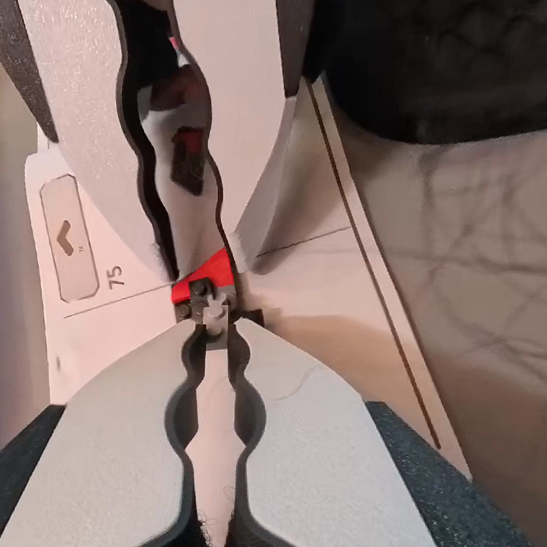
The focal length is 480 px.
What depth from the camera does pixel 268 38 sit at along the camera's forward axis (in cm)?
13.9

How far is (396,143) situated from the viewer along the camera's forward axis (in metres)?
0.202

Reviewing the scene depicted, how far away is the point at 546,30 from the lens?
193 mm

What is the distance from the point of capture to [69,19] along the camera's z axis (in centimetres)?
13.7

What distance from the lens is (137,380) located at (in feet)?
0.319

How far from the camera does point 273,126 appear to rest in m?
0.145

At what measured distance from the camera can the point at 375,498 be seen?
73mm

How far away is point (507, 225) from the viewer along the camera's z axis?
17.9 cm

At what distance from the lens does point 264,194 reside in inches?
6.04
